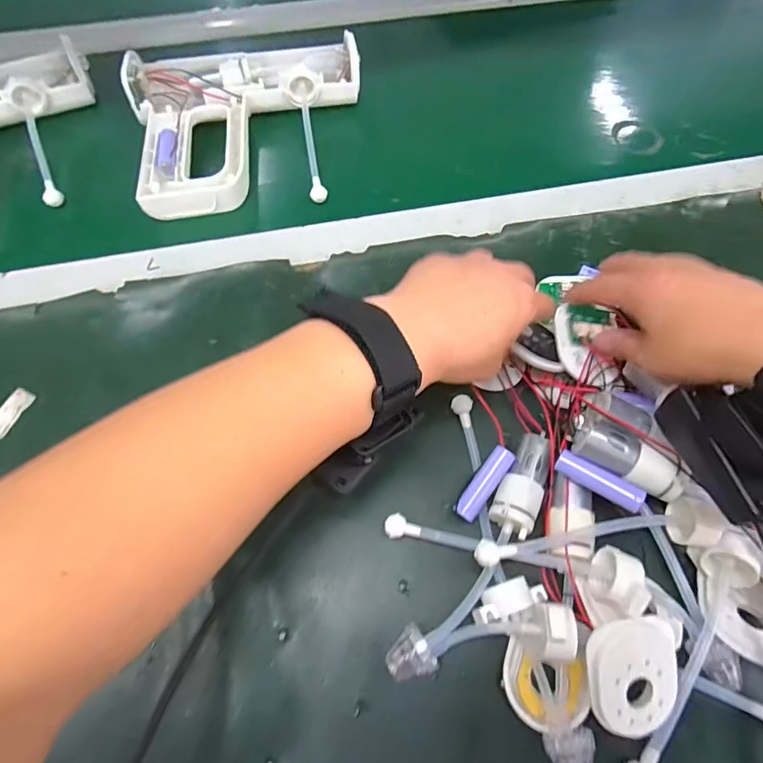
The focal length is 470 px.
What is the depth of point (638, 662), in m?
0.24
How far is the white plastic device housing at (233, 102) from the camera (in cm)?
43.9
